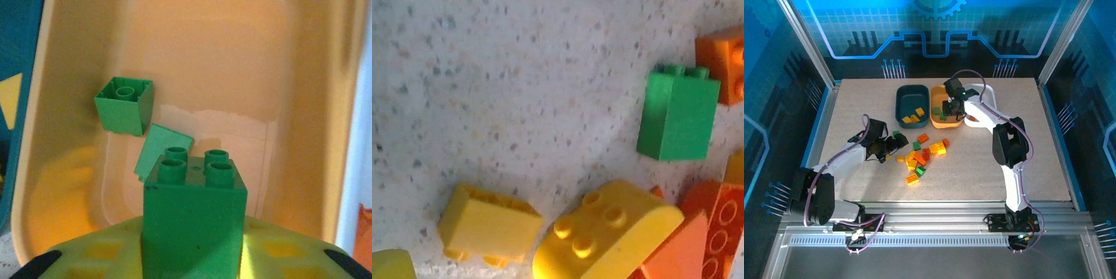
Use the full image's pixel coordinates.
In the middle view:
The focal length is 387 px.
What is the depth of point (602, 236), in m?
0.149
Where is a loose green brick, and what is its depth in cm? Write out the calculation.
Position in the image: (679, 113)
Opposite edges: (671, 160), (686, 67)
Span in the image = sqrt((686 - 671)^2 + (160 - 67)^2) = 94 px
True span ≈ 4.4 cm
Distance from the camera = focal length * true span / span in the image = 387 * 4.4 / 94 = 18.1 cm
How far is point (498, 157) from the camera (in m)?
0.146
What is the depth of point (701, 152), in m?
0.183
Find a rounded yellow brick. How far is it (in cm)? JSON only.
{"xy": [602, 245], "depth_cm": 14.6}
